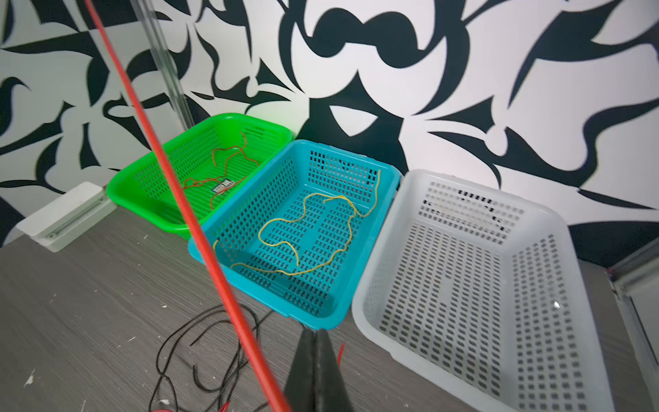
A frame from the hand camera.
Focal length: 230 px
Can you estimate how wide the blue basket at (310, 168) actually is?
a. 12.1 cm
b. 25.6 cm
b
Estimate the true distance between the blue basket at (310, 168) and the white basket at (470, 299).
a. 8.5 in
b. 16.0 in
b
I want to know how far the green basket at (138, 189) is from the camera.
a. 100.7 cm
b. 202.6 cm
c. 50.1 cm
c
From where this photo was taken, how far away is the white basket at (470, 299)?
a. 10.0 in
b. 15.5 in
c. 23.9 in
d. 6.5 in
b
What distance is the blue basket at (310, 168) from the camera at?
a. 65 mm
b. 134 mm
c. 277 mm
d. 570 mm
d
